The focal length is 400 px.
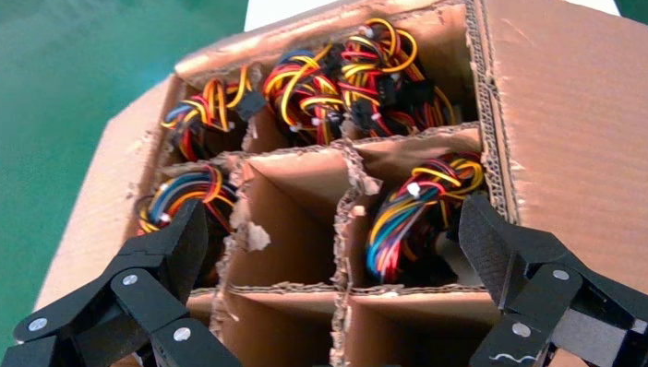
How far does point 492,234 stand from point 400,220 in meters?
0.082

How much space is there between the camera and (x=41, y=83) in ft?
7.741

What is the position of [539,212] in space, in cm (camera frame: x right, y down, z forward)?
(9.9, 1.3, 18.8)

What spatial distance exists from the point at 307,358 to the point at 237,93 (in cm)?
21.6

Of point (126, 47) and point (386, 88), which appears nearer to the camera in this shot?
point (386, 88)

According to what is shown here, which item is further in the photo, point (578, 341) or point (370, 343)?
point (370, 343)

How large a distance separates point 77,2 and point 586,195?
3.372 metres

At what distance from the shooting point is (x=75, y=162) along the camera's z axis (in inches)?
74.60

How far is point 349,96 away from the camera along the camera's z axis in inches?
9.93

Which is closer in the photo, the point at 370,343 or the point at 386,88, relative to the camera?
the point at 370,343

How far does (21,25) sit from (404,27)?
359.1cm

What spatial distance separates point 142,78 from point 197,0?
0.560 metres

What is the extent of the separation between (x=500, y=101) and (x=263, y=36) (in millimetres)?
196

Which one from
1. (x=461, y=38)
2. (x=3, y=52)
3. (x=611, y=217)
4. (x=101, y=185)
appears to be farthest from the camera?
(x=3, y=52)

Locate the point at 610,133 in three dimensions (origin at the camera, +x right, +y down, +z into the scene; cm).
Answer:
(15.6, -2.7, 22.4)

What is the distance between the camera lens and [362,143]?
255mm

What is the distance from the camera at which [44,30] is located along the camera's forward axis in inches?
105.37

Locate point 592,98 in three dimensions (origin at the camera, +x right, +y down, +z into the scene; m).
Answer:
(0.152, -0.048, 0.233)

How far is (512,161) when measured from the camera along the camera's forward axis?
0.200 metres

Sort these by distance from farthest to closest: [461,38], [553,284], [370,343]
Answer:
[461,38] → [370,343] → [553,284]

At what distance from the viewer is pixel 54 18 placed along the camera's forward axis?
8.943 feet

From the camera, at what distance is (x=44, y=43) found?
2.588m

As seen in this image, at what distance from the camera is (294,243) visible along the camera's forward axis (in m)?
0.330
